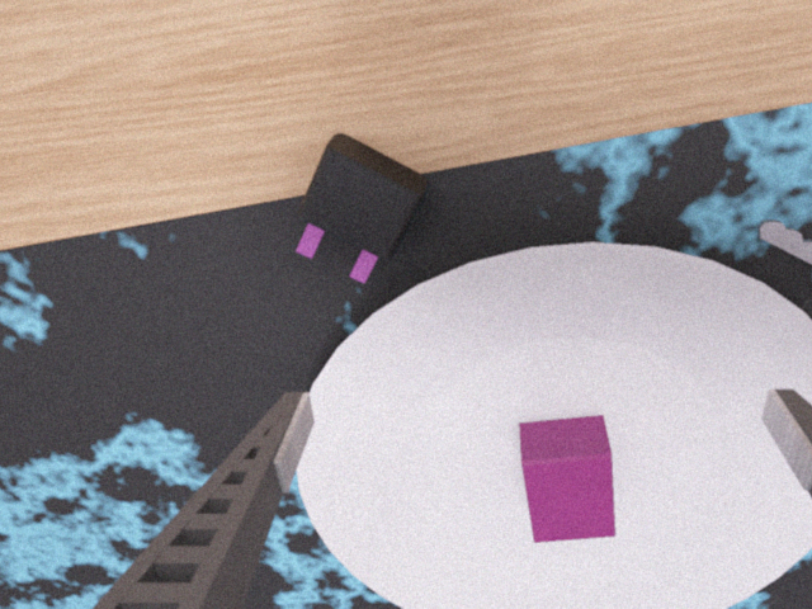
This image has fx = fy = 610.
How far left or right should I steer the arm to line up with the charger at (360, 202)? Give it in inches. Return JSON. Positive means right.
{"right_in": -2.2}
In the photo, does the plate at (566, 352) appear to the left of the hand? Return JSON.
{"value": false}
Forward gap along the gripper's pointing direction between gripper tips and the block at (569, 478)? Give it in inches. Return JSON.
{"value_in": 3.4}
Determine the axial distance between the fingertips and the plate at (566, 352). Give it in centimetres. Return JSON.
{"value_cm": 11.1}
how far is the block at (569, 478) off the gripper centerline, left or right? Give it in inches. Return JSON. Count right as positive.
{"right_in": 1.0}
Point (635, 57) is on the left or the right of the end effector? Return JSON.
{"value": "right"}
